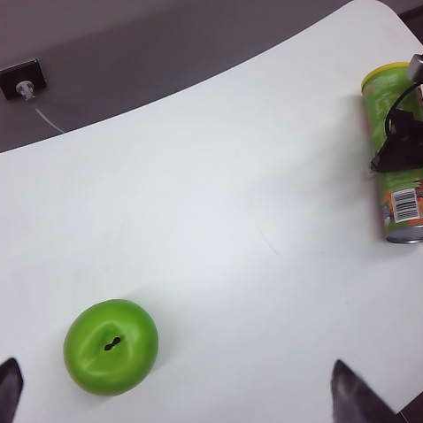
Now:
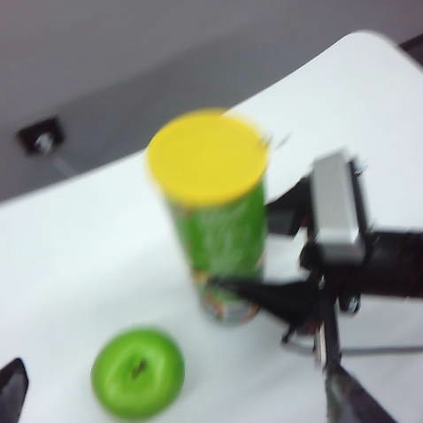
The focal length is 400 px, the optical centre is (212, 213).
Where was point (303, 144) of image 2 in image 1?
[297, 116]
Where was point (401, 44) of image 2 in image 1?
[406, 9]
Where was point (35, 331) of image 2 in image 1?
[8, 296]
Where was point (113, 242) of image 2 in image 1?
[92, 208]
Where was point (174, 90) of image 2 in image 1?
[166, 41]
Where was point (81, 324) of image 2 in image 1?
[56, 291]
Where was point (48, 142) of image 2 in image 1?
[29, 88]
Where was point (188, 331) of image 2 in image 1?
[165, 304]
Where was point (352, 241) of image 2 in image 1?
moved
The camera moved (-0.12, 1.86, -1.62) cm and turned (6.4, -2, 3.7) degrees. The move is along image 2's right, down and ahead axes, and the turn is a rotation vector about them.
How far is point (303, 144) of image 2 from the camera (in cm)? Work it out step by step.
Match in image 1: (297, 116)
Lens distortion: small
Without the rotation = (297, 116) rotated by (-6.4, 2, -3.7) degrees = (305, 156)
Disparity in y = 156 - 144 = 12 px
Pixels from centre = 156 - 213 = -57 px
Depth = (focal length * move down - pixels from centre * move ahead) / disparity = (400 * 1.86 - (-57) * (-1.62)) / 12 = (744 - 92.34) / 12 = 651.66 / 12 = 54.3 cm
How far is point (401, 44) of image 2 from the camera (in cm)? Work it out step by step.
Match in image 1: (406, 9)
Lens distortion: small
Without the rotation = (406, 9) rotated by (-6.4, 2, -3.7) degrees = (401, 48)
Disparity in y = 48 - 44 = 4 px, too small to triangulate
Depth ~ 163.9 cm
